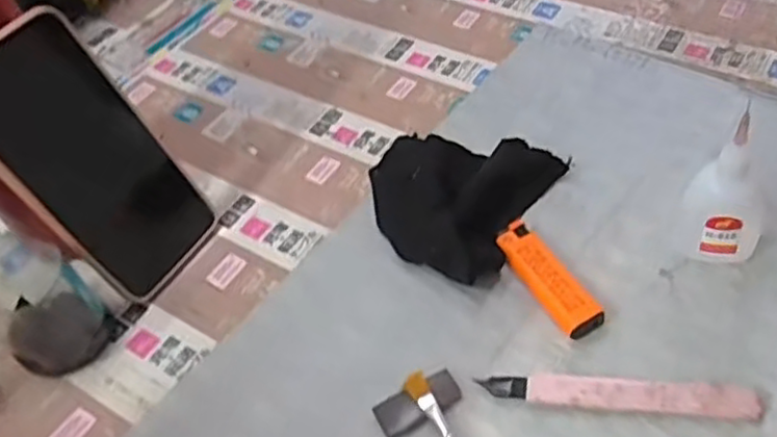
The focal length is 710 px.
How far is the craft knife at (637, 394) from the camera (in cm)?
35.7
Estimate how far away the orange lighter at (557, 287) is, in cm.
40.9
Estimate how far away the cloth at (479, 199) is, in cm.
45.4
